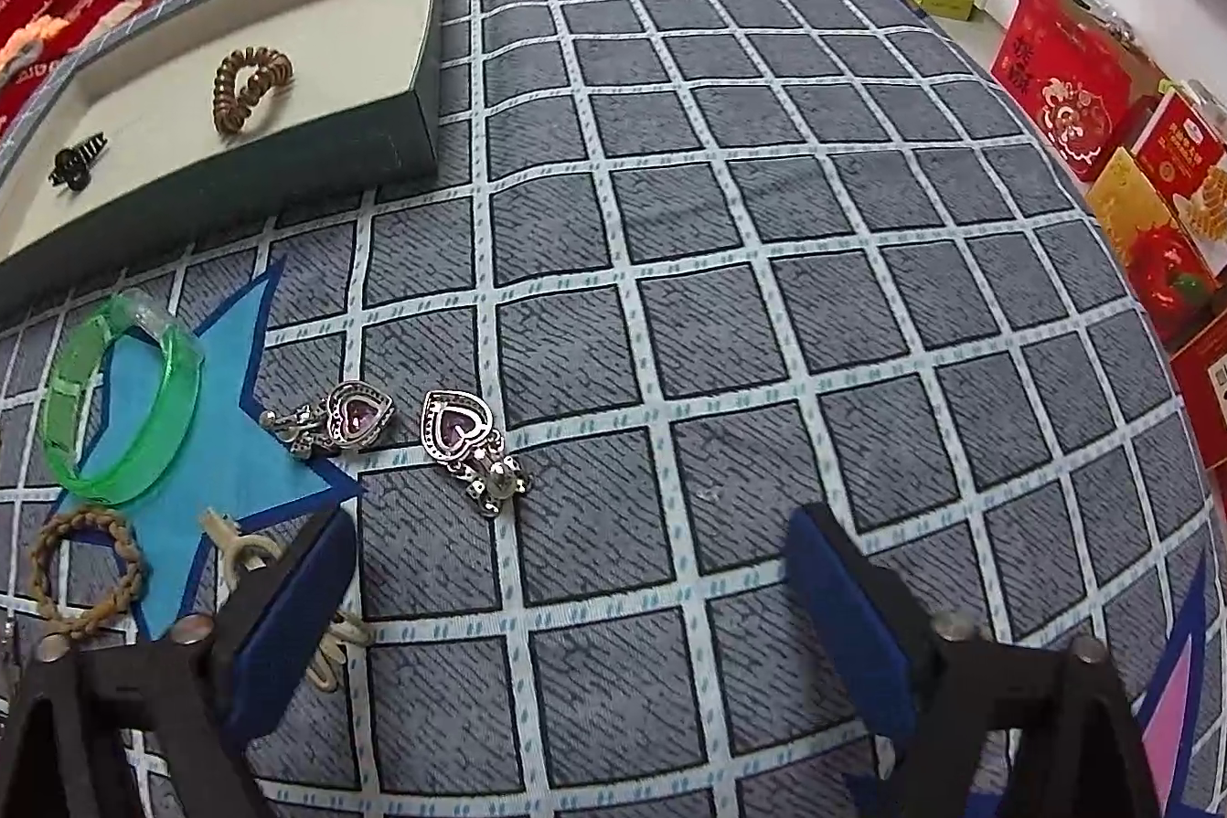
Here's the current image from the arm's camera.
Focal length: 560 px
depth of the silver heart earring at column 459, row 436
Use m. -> 0.13m
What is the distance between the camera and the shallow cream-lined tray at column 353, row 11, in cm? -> 26cm
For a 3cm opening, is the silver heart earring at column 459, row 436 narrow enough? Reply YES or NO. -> YES
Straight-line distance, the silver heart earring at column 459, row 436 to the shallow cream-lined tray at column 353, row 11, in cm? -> 26cm
